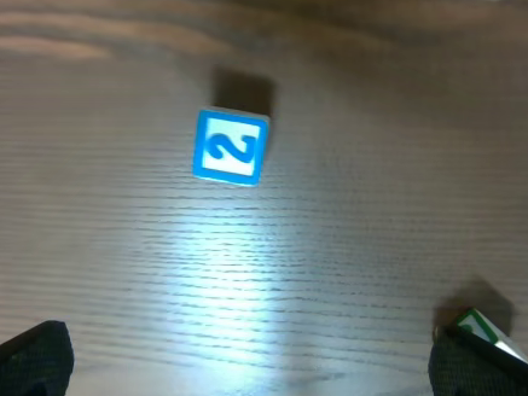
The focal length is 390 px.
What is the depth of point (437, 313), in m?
0.214
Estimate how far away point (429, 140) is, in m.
0.188
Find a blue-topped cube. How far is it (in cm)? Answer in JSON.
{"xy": [232, 132], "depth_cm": 16.3}
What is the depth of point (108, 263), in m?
0.221
